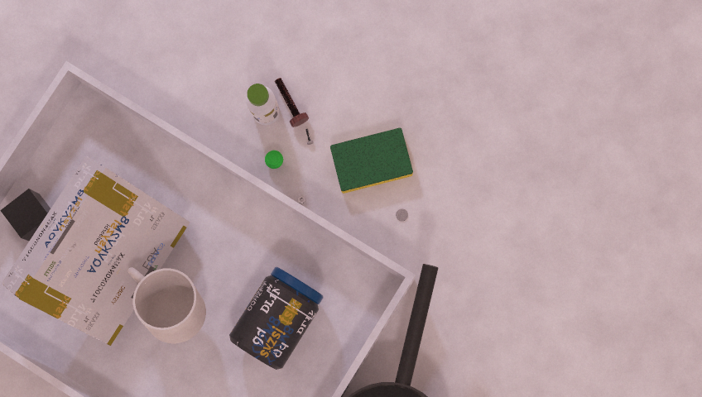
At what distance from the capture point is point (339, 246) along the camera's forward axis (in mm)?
1687

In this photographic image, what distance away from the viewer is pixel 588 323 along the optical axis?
1659 millimetres

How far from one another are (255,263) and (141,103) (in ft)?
0.992

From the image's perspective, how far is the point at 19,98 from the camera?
1.744 m

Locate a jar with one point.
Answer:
(276, 318)

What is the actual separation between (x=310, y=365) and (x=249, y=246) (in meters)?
0.197

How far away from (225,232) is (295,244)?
0.346 feet

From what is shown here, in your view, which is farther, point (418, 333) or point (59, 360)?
point (59, 360)

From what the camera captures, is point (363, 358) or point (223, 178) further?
point (223, 178)

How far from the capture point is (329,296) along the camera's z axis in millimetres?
1676

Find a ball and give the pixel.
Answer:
(274,159)

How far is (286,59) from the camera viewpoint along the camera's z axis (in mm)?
1738

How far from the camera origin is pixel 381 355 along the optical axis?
1.663m

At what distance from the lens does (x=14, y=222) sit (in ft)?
5.440

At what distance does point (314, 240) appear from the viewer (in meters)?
1.690

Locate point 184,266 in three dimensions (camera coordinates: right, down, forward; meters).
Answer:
(-0.248, 0.101, 1.691)

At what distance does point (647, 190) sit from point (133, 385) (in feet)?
2.658

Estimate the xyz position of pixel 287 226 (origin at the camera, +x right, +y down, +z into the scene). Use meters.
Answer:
(-0.094, 0.041, 1.695)
